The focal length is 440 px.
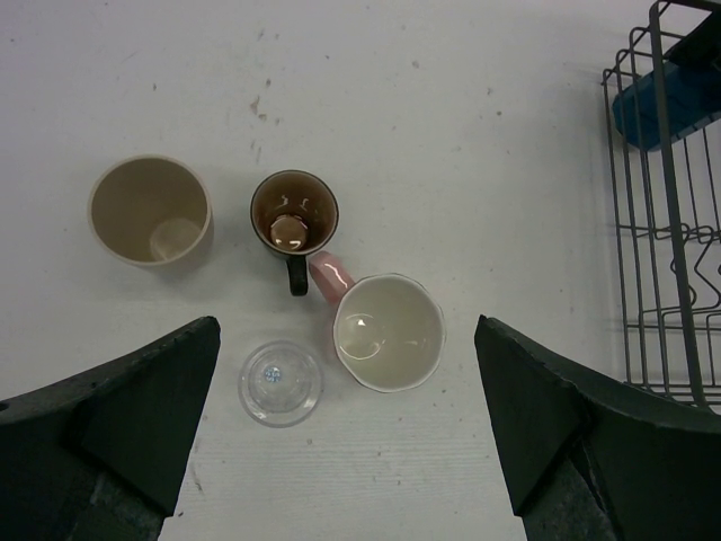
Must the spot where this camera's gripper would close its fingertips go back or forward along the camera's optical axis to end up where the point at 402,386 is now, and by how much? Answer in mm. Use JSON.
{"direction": "forward", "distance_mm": 156}

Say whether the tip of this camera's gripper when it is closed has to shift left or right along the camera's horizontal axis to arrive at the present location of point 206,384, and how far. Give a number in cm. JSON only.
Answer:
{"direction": "left", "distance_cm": 4.3}

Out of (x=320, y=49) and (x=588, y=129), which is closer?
(x=320, y=49)

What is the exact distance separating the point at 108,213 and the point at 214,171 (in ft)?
0.412

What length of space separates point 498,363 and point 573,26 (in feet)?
1.903

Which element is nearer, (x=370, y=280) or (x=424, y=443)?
(x=370, y=280)

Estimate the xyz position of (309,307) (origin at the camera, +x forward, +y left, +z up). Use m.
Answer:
(0.411, 0.054, -0.031)

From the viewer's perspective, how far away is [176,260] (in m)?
0.297

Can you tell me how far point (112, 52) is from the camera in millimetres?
413

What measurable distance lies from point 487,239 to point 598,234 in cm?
14.1

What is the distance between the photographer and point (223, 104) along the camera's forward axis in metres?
0.428

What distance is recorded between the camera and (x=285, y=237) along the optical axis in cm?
41.1

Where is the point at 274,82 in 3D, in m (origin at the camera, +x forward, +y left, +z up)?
(0.444, 0.095, 0.194)

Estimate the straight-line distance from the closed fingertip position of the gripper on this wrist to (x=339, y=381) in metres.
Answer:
0.268

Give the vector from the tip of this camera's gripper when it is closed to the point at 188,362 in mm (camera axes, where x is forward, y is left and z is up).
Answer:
(-25, 42, 0)

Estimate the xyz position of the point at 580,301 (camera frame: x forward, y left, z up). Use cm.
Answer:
(47.7, -23.3, -3.0)

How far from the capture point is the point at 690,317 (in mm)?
375

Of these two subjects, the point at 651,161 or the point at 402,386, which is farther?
the point at 651,161

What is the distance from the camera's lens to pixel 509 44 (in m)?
0.518

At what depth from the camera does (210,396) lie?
0.378m

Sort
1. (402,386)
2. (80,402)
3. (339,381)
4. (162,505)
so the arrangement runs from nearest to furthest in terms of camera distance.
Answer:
(80,402)
(162,505)
(402,386)
(339,381)

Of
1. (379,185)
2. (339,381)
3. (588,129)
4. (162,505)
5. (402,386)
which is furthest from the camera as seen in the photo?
(588,129)

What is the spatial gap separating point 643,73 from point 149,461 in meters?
0.678

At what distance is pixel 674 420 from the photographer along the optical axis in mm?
66

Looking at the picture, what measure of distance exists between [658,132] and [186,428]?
0.540 metres

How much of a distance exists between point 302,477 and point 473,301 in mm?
233

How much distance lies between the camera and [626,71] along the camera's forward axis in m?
0.549
